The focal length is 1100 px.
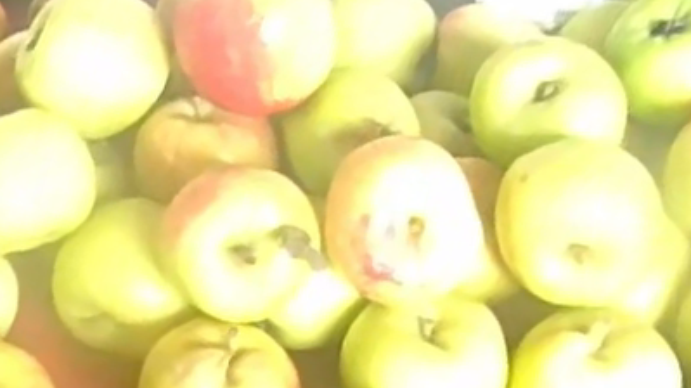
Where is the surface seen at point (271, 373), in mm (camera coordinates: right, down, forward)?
(-28, 66, 407)

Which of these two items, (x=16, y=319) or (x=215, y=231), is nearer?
(x=215, y=231)

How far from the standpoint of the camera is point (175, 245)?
0.404m

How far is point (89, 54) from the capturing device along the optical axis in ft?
1.508

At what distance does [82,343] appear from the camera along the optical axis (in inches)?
17.90

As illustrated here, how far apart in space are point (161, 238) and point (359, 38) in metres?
0.186

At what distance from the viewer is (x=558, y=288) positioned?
0.432 meters

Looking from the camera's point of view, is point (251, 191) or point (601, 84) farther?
point (601, 84)

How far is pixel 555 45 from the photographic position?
48.6 centimetres

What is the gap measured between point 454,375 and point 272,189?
9.7 centimetres

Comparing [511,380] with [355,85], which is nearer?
[511,380]

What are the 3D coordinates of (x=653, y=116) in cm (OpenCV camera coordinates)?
(13.9, -3.5, 51.0)

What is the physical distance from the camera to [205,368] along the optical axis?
397 mm

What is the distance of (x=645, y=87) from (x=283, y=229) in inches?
7.79

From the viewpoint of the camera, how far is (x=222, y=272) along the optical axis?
0.405 metres

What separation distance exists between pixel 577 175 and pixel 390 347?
0.096 meters

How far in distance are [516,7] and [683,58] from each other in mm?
107

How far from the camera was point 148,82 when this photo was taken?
47.6 centimetres

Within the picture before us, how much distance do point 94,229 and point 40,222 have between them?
0.022m

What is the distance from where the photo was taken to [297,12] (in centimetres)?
44.7

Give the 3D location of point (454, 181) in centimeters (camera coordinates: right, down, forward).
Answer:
(4.1, -0.5, 42.0)
